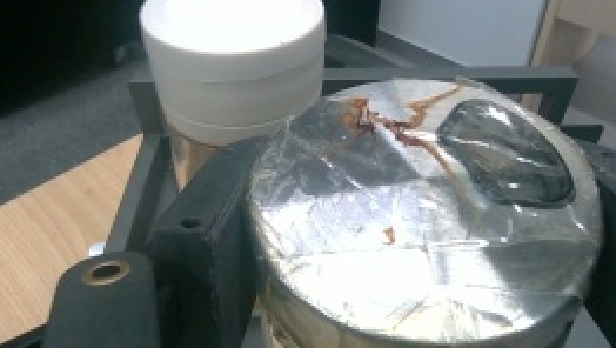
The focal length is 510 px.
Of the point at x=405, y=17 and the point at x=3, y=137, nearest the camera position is the point at x=3, y=137.
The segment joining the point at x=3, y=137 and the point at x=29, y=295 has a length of 1.25 metres.
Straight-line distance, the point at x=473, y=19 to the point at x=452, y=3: 0.09 metres.
